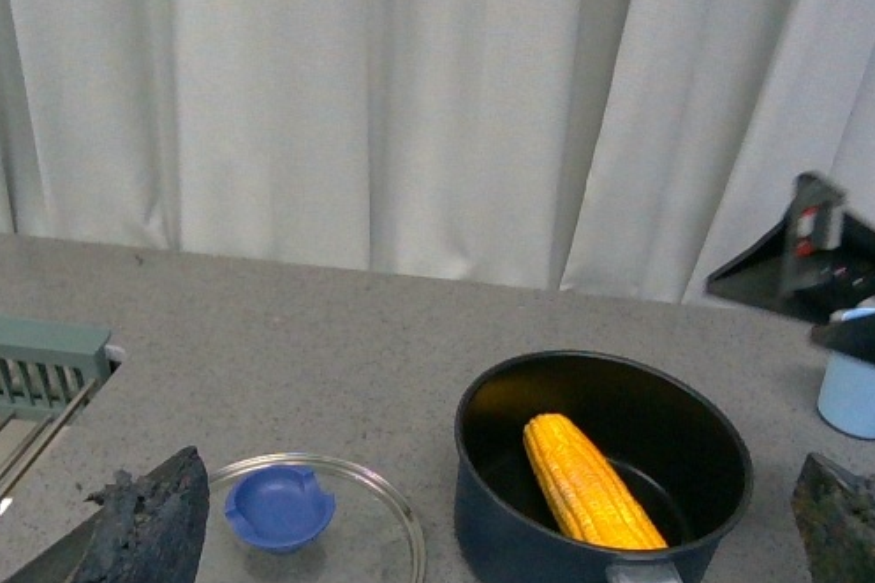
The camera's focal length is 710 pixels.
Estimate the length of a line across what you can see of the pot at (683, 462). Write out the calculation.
Real span: about 13.2 cm
Edge pixels: (478, 577), (715, 547)
Apparent span = sqrt((715 - 478)^2 + (577 - 547)^2) = 239 px
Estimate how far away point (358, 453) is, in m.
0.51
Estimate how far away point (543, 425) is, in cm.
47.2
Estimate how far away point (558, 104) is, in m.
0.61
